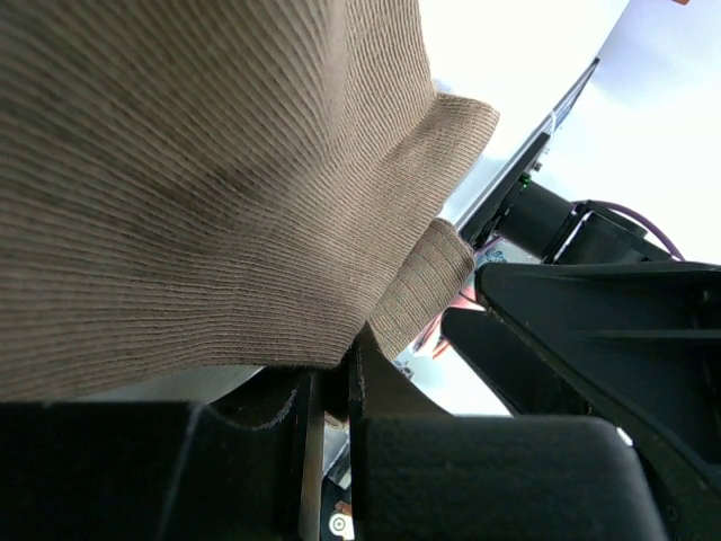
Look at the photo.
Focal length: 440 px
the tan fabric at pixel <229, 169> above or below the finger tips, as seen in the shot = above
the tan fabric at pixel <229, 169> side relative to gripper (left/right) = left
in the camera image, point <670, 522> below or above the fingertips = below
